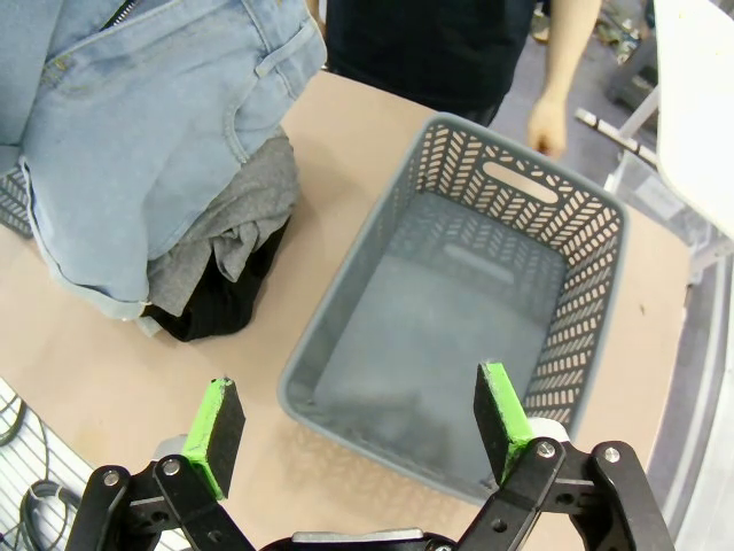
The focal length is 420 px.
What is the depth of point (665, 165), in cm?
54.3
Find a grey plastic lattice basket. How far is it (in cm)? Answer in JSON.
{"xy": [467, 269], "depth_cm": 45.0}
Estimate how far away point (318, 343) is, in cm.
33.3
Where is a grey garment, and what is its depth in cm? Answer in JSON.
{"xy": [254, 207], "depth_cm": 36.6}
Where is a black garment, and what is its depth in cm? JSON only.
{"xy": [220, 307], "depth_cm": 39.4}
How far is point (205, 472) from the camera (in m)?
0.10
